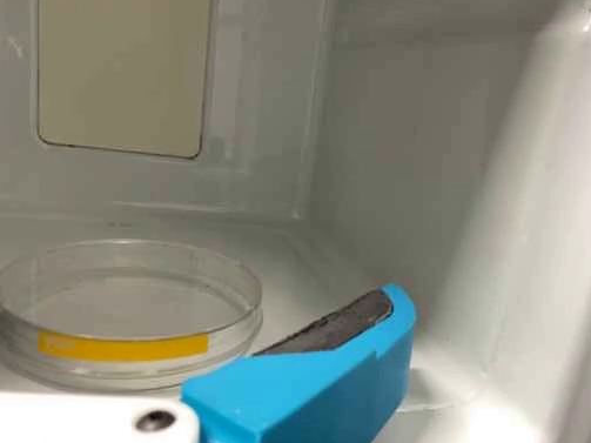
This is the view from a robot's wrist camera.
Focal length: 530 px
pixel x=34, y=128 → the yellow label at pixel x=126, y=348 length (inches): 9
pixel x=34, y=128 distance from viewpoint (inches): 13
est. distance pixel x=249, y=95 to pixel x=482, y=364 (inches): 9
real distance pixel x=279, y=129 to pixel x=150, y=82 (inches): 3
